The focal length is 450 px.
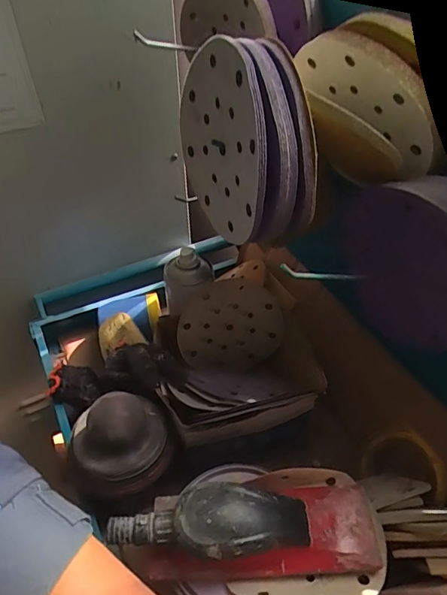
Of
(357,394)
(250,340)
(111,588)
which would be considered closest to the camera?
(111,588)

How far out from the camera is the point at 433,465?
47.1 cm

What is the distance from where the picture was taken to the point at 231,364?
0.62 meters

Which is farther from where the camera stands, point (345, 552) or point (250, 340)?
point (250, 340)

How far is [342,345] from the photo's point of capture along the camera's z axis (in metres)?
0.69

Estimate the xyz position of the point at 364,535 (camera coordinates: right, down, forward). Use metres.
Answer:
(0.120, 0.203, 0.381)

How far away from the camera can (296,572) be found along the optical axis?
370mm

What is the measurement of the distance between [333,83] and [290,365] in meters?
0.31

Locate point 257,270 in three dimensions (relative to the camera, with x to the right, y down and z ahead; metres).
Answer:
(0.053, -0.041, 0.691)

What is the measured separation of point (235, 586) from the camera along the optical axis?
37.1cm

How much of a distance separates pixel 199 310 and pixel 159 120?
0.42 metres

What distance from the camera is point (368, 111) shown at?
0.35 metres

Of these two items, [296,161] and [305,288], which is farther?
[305,288]

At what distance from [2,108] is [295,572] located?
0.58 m

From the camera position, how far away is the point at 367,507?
399 mm

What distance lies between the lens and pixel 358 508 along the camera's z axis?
39.6 centimetres

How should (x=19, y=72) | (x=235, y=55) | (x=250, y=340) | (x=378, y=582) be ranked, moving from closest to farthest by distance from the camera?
1. (x=235, y=55)
2. (x=378, y=582)
3. (x=19, y=72)
4. (x=250, y=340)

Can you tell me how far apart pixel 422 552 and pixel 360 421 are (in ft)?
1.01

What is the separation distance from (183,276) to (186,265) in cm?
1.5

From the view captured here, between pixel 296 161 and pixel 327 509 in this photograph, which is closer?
pixel 296 161

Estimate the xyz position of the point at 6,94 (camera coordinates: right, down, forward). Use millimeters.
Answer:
(-254, -238, 524)

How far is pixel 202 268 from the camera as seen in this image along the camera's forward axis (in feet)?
1.82

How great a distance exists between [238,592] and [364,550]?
0.11 m
